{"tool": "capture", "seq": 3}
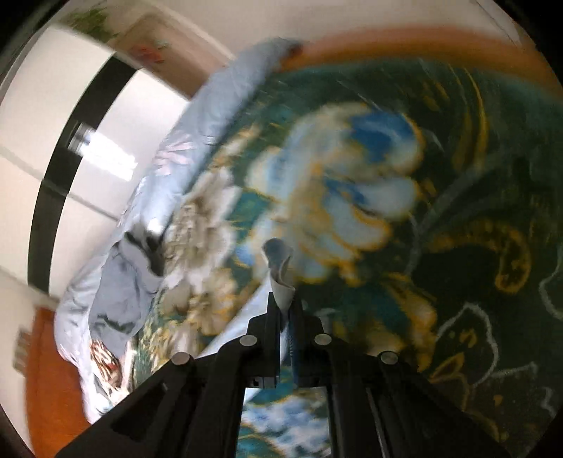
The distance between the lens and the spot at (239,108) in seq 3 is 14.9 inches.
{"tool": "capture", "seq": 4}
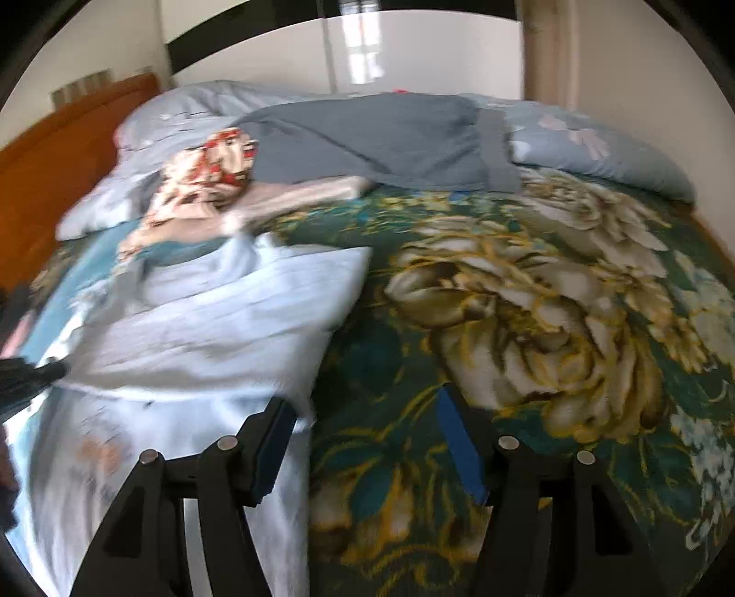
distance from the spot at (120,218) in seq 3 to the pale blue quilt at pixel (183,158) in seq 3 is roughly 39.0 inches
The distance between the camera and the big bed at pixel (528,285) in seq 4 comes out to 7.1 inches.
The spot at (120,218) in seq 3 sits 39.9 inches from the camera.
